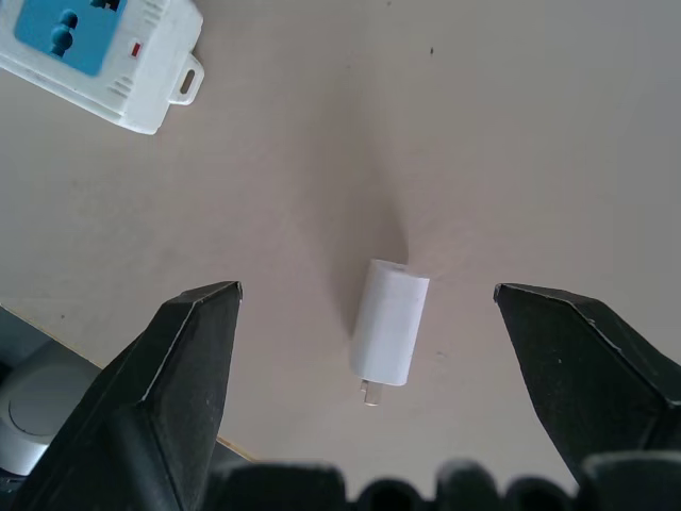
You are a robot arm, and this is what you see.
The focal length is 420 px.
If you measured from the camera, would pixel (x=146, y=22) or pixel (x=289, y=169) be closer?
Pixel (x=146, y=22)
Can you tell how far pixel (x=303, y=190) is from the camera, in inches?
About 7.9 inches
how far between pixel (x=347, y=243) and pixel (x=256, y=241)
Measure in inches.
About 1.7 inches
